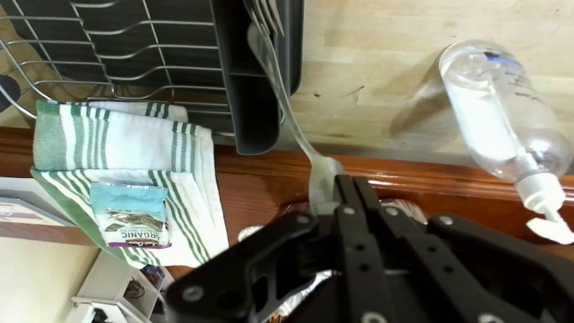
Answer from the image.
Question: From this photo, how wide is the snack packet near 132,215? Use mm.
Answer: 92 mm.

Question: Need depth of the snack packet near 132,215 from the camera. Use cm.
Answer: 42.7 cm.

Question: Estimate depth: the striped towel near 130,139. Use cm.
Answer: 41.7 cm.

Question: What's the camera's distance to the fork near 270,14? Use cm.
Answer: 26.9 cm.

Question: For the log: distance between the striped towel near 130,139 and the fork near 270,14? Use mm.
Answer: 255 mm.

